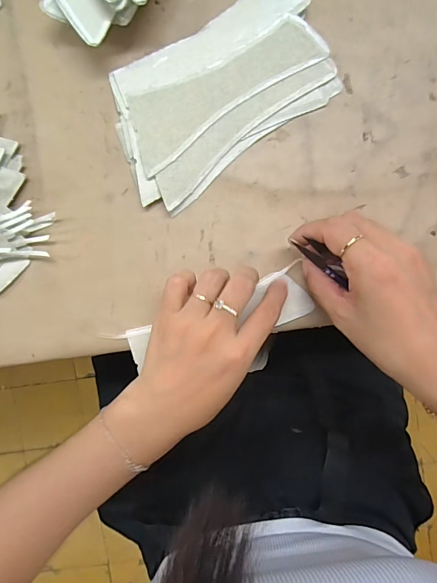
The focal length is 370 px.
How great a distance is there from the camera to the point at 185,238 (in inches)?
11.84

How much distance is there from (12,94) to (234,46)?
17.8 cm

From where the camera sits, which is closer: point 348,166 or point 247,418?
point 348,166

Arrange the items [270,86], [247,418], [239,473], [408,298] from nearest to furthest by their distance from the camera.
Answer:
[408,298] < [270,86] < [239,473] < [247,418]

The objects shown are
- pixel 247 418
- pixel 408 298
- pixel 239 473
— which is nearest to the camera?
pixel 408 298

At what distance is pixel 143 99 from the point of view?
0.925ft

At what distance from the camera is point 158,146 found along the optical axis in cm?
28.4

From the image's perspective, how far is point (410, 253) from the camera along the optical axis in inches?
8.99

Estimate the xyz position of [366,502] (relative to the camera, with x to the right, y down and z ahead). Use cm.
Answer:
(13.7, 19.6, 34.0)

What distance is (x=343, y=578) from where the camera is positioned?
208 millimetres

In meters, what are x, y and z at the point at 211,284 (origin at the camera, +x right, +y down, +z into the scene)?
(-0.005, -0.005, 0.253)

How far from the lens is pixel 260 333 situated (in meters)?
0.25

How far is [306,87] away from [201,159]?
0.10m

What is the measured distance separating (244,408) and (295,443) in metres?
0.07

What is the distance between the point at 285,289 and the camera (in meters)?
0.29

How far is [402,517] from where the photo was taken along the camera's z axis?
35.4cm

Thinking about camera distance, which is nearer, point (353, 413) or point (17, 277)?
point (17, 277)

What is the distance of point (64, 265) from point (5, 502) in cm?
17.4

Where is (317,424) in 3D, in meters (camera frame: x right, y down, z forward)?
(0.101, 0.135, 0.372)

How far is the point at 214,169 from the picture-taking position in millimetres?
293

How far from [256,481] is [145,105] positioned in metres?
0.34

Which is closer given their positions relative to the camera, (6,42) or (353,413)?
(6,42)

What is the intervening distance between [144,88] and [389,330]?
0.25 m
